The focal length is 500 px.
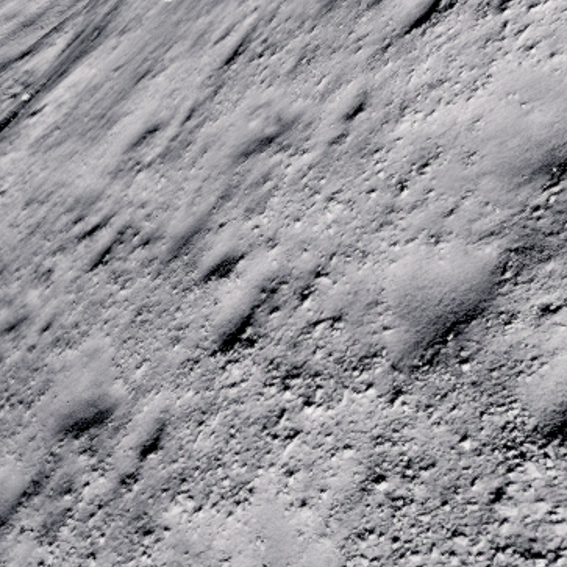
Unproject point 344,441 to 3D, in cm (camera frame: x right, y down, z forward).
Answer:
(45, 116, 362)

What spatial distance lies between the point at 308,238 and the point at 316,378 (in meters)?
1.58

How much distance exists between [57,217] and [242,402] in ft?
26.6

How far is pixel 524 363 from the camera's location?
3.07 metres

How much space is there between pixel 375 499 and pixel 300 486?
0.64 m

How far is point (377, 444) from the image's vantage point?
3436 mm

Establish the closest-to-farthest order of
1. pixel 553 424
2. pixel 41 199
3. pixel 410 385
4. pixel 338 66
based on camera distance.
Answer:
pixel 553 424 < pixel 410 385 < pixel 338 66 < pixel 41 199

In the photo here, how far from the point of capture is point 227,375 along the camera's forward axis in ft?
15.8

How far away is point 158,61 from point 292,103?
646 cm

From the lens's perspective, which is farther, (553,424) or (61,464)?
(61,464)

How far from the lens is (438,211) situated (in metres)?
4.15

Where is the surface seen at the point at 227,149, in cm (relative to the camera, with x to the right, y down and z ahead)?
(-79, -192, 726)

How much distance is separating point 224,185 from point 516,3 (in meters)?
3.89

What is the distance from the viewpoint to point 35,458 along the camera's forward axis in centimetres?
631

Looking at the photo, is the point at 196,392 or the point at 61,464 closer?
the point at 196,392

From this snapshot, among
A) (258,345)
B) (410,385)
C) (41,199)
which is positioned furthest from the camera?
(41,199)

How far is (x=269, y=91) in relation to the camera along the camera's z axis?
727cm

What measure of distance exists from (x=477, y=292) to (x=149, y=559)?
11.4ft

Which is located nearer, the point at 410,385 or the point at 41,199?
the point at 410,385

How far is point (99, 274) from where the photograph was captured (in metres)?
7.97

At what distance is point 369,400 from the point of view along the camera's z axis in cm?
365

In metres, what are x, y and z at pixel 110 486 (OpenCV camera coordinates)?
(-1.74, 2.06, 5.09)

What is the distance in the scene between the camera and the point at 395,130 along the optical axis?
16.4ft
